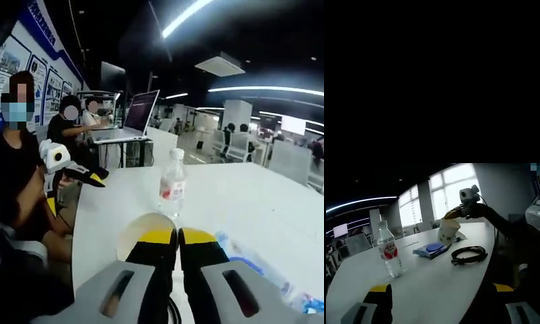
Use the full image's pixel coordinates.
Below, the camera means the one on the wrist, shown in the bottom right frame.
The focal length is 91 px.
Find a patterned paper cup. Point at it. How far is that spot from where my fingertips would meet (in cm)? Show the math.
Where the fingertips would meet: pixel (442, 278), depth ≈ 12.4 cm
Patterned paper cup: pixel (448, 231), depth ≈ 29.4 cm
Ahead = object depth - fingertip depth = 29.4 - 12.4 = 17.0 cm
Right of the fingertips ≈ 1.6 cm
Down from the fingertips ≈ -8.9 cm
Straight-line distance = √(ahead² + right² + down²) = √(17.0² + 1.6² + (-8.9)²) = 19.3 cm
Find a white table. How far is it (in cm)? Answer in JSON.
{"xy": [427, 289], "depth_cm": 19.2}
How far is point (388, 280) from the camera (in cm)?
23.5
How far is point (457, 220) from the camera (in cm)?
278.1
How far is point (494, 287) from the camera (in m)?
0.08
